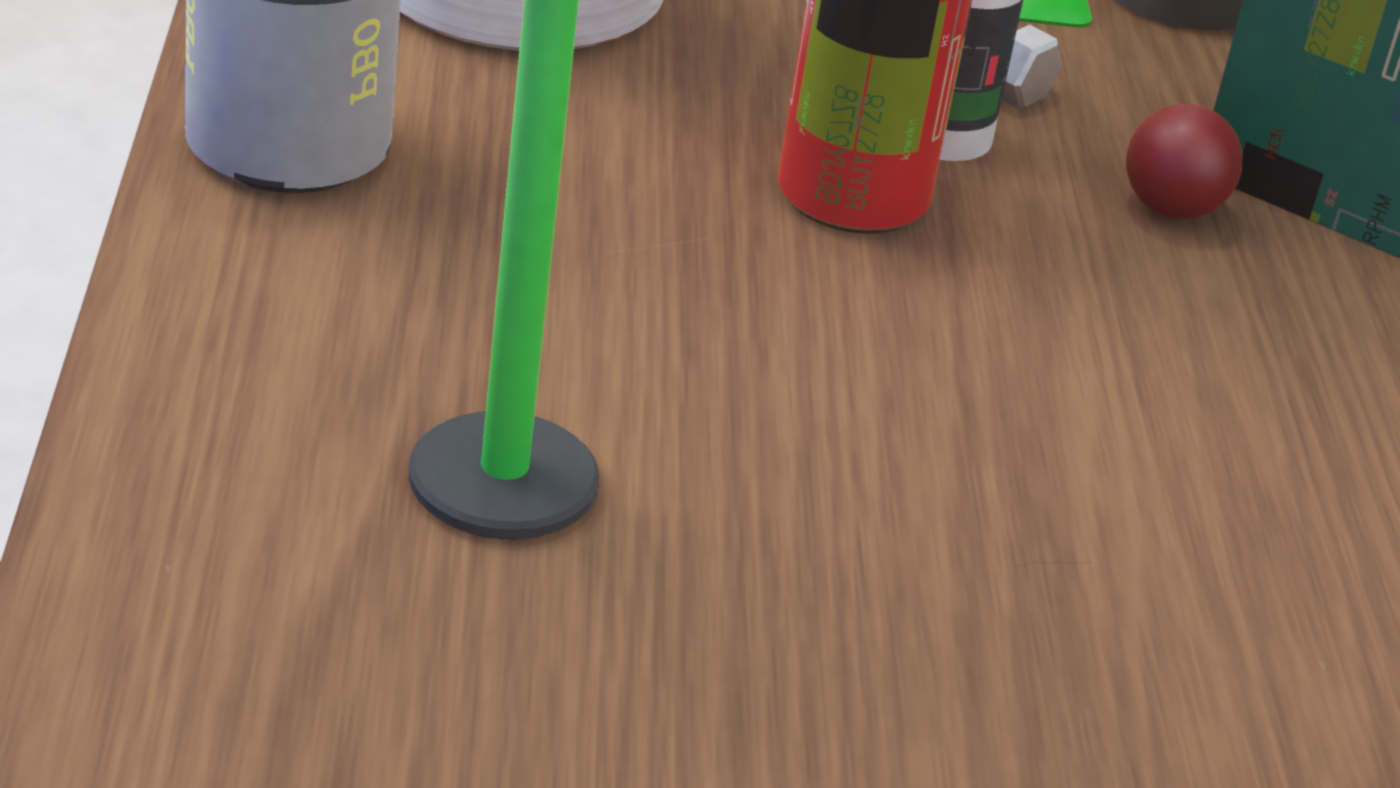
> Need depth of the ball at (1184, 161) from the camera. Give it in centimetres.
109.7
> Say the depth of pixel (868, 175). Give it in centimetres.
106.7
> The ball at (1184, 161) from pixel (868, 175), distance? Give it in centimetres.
13.9
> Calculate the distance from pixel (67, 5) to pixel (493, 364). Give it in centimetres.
211.5
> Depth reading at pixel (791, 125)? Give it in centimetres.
108.2
